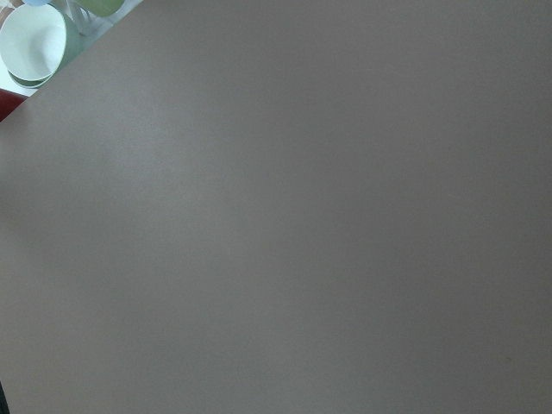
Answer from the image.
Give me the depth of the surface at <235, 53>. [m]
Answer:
0.420
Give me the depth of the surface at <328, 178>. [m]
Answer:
0.382
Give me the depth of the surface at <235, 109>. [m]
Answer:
0.418
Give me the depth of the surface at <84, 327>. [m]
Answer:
0.490
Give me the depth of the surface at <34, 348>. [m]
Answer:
0.520
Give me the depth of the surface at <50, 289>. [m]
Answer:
0.511
